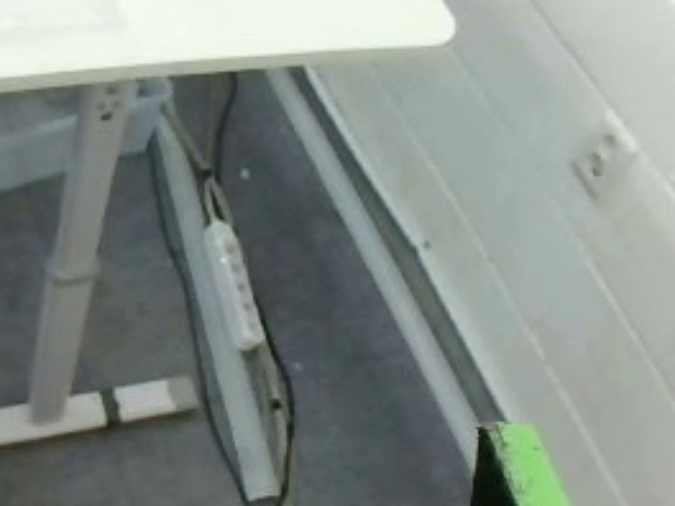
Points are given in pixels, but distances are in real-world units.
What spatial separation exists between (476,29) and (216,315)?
668 mm

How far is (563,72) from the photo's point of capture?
138.7 cm

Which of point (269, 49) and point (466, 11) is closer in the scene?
point (269, 49)

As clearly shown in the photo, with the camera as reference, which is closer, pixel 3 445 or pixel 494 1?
pixel 3 445

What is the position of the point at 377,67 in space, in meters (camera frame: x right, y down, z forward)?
(0.081, -0.363, 1.819)

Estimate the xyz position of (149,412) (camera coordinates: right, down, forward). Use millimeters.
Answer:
(-300, 258, 1474)

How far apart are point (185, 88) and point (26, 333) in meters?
0.697

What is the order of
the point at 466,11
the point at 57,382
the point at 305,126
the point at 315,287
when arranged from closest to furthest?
the point at 57,382
the point at 466,11
the point at 315,287
the point at 305,126

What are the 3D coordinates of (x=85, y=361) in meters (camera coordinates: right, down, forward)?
(-0.419, 0.183, 1.524)

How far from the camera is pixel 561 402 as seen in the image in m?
1.512

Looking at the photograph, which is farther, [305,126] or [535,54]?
[305,126]

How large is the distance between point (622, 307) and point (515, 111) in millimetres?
366

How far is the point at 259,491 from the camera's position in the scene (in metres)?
1.479

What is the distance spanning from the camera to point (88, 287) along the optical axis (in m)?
1.114

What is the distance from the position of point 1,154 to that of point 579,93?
0.987 m

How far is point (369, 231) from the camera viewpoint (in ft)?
6.097

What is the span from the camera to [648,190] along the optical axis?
4.197ft

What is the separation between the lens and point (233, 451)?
1.508m

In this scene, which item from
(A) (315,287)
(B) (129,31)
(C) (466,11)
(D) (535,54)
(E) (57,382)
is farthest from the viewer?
(A) (315,287)

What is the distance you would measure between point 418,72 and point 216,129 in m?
0.462

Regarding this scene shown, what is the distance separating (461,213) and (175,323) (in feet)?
1.787

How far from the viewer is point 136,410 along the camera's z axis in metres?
1.462

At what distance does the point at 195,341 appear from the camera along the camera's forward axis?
1.622 meters
